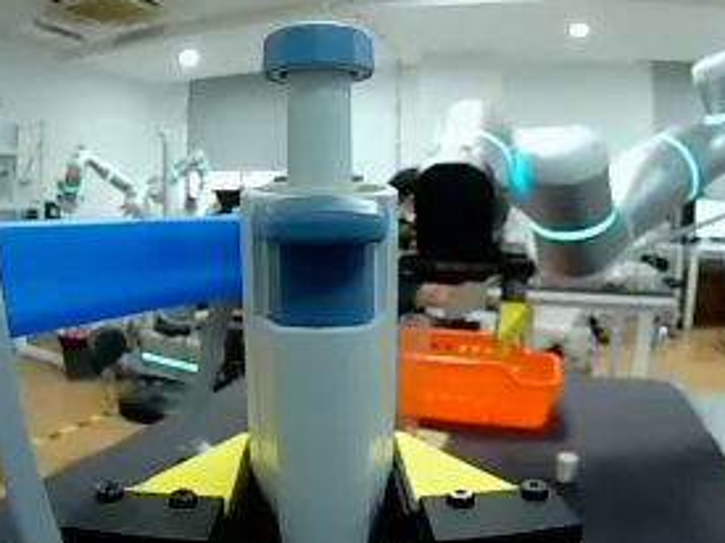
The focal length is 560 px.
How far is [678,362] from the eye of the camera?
139.25 inches

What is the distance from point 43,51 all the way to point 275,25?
2.388 m

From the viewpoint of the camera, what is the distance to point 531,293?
1932mm

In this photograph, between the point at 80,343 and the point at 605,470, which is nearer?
the point at 605,470

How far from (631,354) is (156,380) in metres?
3.135

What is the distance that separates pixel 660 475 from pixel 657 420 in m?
0.178

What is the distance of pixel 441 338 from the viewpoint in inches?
33.16

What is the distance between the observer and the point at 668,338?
4211mm

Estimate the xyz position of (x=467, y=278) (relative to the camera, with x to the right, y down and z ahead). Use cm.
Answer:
(8.9, 0.6, 46.6)

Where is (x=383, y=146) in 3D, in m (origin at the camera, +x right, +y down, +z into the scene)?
(0.228, -1.291, 5.709)

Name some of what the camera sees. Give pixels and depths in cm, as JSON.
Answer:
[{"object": "pipette", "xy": [320, 444], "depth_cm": 8.7}]

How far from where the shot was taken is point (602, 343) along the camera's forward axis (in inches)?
147.08

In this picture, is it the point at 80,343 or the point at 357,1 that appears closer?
the point at 80,343

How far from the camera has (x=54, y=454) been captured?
1991 mm

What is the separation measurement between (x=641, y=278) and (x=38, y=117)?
508.7 centimetres

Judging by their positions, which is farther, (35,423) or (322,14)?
(322,14)

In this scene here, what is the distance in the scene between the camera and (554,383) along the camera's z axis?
2.189 ft

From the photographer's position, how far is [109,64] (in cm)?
509.8
